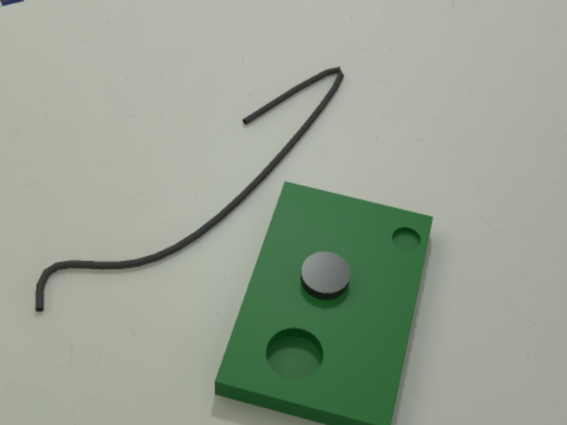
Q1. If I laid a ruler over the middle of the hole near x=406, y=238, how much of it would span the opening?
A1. 2.2 cm.

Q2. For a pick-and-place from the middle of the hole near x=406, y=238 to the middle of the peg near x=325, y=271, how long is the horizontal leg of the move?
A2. 7.3 cm.

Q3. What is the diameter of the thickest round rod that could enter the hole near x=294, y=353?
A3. 3.9 cm.

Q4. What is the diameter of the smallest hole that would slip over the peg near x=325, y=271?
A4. 3.5 cm.

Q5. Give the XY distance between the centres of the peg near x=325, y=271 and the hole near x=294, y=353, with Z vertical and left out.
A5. 6.4 cm.

